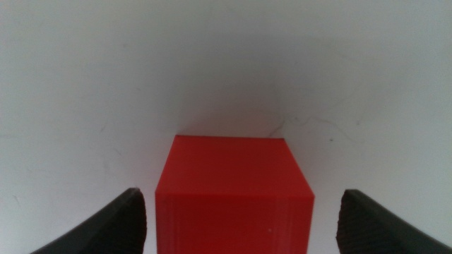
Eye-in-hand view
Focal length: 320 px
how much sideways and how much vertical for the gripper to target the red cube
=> left: 4 millimetres, up: 16 millimetres
